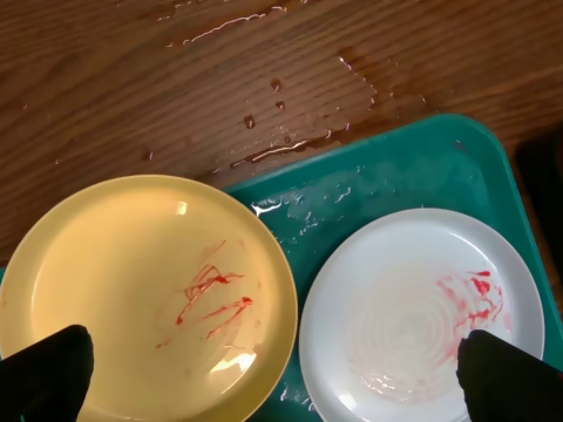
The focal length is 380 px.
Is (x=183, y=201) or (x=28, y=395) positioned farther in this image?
(x=183, y=201)

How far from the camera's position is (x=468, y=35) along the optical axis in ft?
1.00

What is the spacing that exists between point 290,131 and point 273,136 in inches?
0.51

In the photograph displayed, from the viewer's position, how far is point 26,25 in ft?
0.87

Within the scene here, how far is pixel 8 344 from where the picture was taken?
230 millimetres

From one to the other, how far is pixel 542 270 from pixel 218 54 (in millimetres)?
297

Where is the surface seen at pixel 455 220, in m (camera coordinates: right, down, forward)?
(0.129, 0.007, 0.284)

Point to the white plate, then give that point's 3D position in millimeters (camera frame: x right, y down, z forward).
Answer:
(422, 315), at (108, 80, 291)

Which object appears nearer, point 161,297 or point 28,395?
point 28,395

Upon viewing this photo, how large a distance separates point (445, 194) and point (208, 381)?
22.6 cm

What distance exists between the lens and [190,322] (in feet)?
0.87

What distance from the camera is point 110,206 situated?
0.804 feet

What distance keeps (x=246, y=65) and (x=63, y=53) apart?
0.427 ft

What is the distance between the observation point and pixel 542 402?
0.07 meters

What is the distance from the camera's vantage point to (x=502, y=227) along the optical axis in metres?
0.30

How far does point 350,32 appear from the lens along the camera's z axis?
0.29 metres

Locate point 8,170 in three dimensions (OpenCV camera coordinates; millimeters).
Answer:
(-191, -28, 262)

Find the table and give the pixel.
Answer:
(75,94)

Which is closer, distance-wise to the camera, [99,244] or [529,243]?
[99,244]
